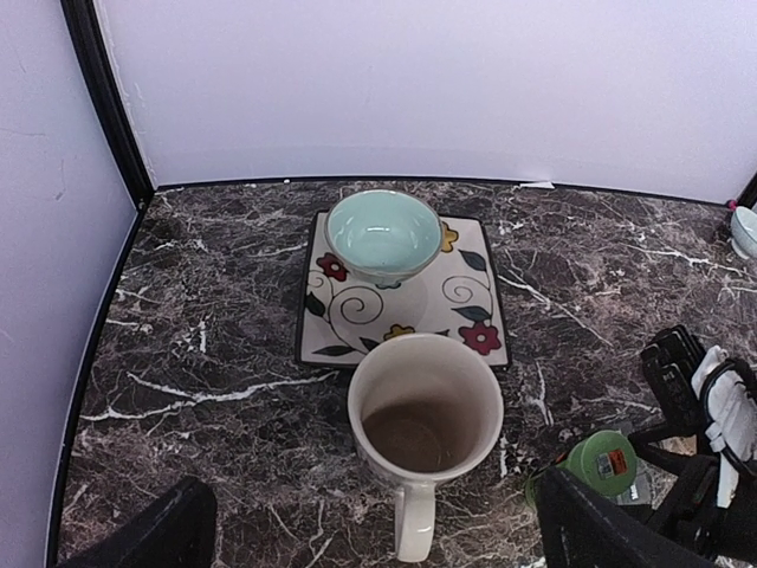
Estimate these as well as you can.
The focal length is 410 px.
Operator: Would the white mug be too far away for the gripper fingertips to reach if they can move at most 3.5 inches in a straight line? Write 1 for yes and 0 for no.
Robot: 1
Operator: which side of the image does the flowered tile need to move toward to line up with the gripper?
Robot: right
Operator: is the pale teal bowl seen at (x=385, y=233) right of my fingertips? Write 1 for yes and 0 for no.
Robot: 1
